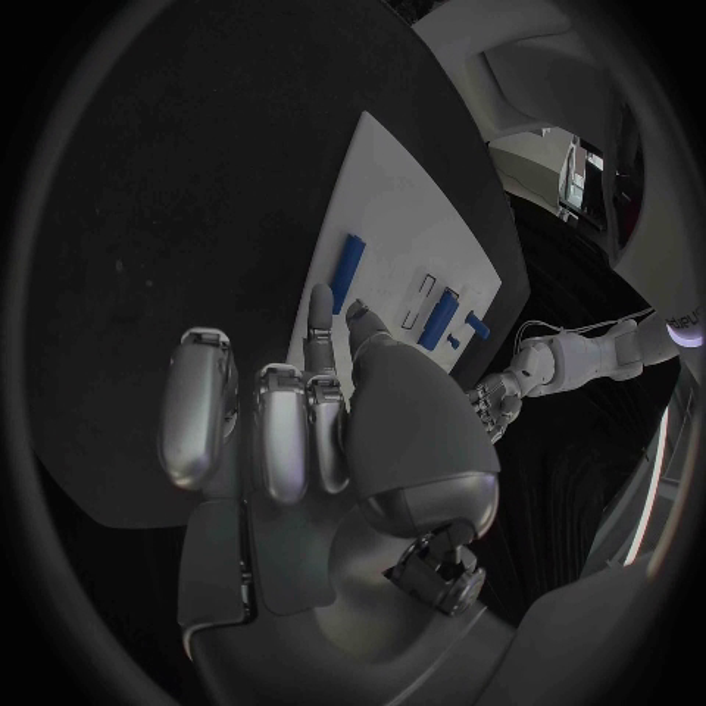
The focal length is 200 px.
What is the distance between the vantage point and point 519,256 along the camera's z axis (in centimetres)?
32.8

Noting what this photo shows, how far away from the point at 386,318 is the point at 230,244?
15.7cm

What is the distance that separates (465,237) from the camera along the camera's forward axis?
20.5 centimetres

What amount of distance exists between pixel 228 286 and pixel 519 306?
0.79m

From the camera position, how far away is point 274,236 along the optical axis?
11.9cm

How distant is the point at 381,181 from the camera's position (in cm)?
12.8

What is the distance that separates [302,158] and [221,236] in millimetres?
64

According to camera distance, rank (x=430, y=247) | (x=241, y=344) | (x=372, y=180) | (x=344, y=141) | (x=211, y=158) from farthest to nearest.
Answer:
1. (x=430, y=247)
2. (x=241, y=344)
3. (x=372, y=180)
4. (x=344, y=141)
5. (x=211, y=158)

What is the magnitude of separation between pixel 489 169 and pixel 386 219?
172 millimetres

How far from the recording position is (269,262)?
12.7 cm

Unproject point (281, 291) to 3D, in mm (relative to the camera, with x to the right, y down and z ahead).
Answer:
(-50, -37, 143)

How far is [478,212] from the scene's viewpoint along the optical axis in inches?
7.66

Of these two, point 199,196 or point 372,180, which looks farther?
point 372,180

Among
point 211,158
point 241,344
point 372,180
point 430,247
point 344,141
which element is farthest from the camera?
point 430,247

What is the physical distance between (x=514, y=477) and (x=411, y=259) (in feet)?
3.41

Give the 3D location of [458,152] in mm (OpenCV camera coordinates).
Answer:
(109, -159, 139)

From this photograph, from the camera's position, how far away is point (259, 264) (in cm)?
12.4

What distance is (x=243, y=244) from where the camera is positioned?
112 millimetres

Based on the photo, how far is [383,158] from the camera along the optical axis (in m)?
0.12

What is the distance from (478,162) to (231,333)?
28.9cm

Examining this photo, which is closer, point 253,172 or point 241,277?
point 253,172

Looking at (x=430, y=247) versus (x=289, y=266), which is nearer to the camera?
(x=289, y=266)

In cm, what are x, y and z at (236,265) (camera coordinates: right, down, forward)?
(-7.5, -4.7, 11.6)
